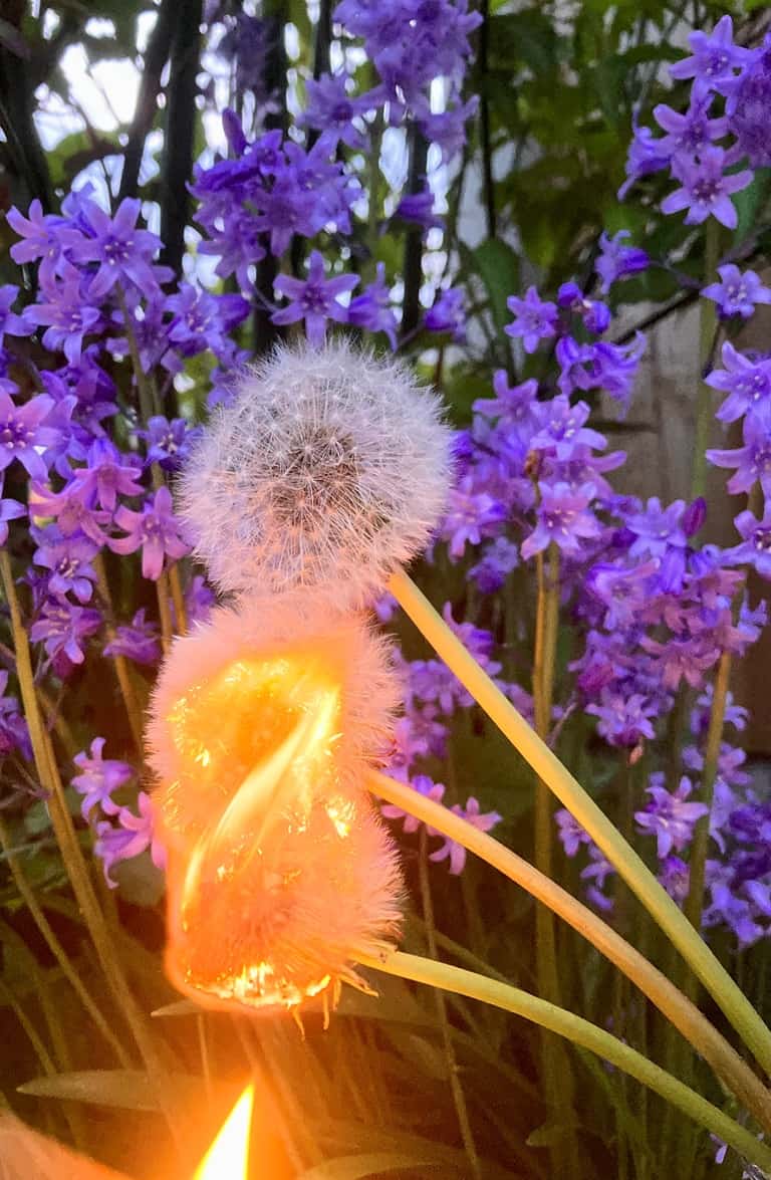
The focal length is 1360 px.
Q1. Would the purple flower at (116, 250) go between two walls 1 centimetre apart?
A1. no

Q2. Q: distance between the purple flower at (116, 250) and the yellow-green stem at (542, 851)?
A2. 17 centimetres

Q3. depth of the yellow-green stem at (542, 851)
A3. 32 centimetres

